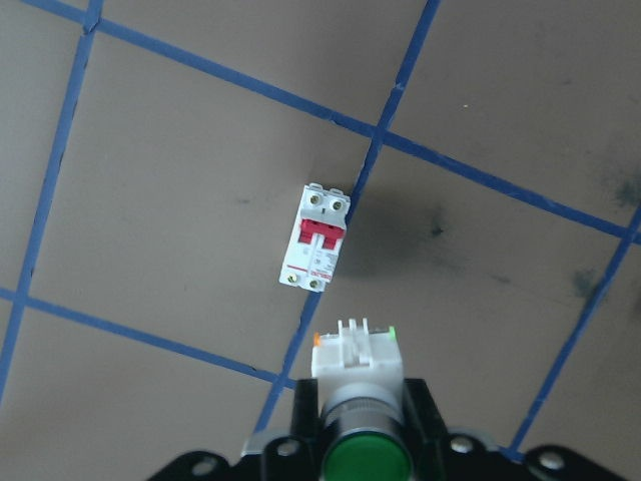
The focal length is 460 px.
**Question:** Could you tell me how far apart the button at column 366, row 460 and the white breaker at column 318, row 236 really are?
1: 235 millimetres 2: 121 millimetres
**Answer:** 1: 235 millimetres

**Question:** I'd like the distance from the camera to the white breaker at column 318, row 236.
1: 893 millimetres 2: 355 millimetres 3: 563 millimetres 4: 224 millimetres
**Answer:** 2: 355 millimetres

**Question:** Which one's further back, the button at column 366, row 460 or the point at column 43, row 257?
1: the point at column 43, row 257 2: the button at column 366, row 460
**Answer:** 1: the point at column 43, row 257

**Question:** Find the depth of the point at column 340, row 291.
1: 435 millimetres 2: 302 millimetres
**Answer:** 1: 435 millimetres

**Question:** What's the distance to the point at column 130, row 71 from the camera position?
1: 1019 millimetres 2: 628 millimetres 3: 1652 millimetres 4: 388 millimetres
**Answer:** 4: 388 millimetres

